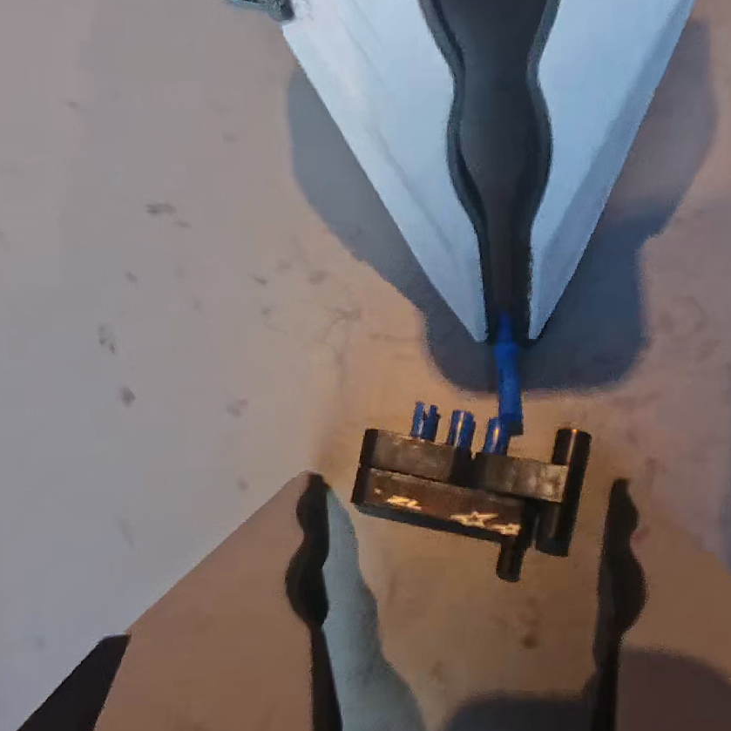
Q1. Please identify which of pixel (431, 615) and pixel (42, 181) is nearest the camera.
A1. Of pixel (431, 615) and pixel (42, 181), nearest the camera position is pixel (431, 615).

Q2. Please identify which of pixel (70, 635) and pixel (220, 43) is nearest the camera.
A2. Of pixel (70, 635) and pixel (220, 43), nearest the camera position is pixel (70, 635).

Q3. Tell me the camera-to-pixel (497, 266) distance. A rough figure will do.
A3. The distance from the camera to pixel (497, 266) is 16 cm.

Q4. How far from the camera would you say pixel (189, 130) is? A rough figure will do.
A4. The distance between the lens and pixel (189, 130) is 18 cm.

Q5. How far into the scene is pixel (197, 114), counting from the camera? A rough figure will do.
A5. Relative to the camera, pixel (197, 114) sits at a depth of 19 cm.

